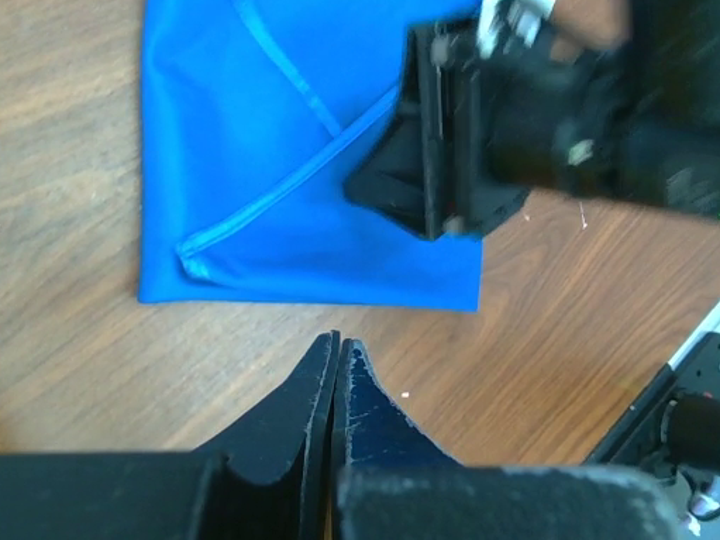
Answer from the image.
**Question:** Give me the range from the camera to the napkin seen at (278, 126). A rough figure will do.
**Answer:** The napkin seen at (278, 126) sits about 13 inches away.

**Question:** Where along the depth axis is the spot at pixel (27, 243), counting from the camera? A rough figure will do.
**Answer:** It's 11 inches away.

**Question:** Depth estimate for the spot at pixel (117, 442), please. A rough figure will do.
**Answer:** 12 inches, roughly.

**Question:** If I'm looking through this camera, how far away is the spot at pixel (278, 409)? A rough figure will do.
**Answer:** The camera is 4 inches from the spot at pixel (278, 409).

**Question:** What's the range from the camera to the spot at pixel (329, 458)? A rough figure will do.
**Answer:** That's 3 inches.

**Question:** Looking at this photo, what's the depth of the spot at pixel (382, 75)? A rough figure will do.
**Answer:** Roughly 14 inches.

**Question:** Estimate the distance between the camera and the spot at pixel (82, 193). A rough figure will do.
**Answer:** Around 11 inches.

